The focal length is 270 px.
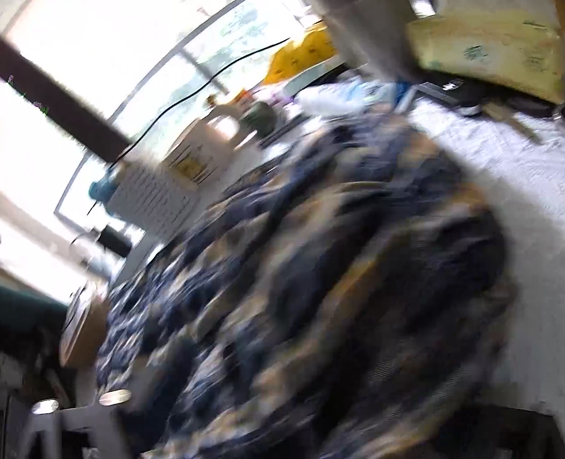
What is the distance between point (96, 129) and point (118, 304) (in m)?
0.315

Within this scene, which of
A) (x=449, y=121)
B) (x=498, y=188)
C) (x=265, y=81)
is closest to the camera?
(x=498, y=188)

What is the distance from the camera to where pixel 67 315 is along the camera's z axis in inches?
18.01

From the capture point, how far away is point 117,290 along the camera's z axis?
39.0 cm

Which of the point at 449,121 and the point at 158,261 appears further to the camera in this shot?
the point at 158,261

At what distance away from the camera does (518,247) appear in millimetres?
89

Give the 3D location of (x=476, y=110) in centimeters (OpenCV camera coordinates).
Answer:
(12.9, -8.8, 14.1)

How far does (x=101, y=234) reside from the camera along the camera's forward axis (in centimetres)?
41.3

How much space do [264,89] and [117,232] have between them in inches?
13.51

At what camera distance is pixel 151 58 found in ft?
4.682

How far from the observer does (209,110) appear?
358 mm

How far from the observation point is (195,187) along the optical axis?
39.7 cm

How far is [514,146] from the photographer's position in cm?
11.3

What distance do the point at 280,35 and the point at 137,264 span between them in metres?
1.909

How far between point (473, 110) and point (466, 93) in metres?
0.014

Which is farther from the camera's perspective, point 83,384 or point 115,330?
point 83,384

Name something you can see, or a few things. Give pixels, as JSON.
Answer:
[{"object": "pants", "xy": [318, 274]}]

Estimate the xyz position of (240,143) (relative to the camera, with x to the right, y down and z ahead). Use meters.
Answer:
(-0.064, -0.130, 0.395)
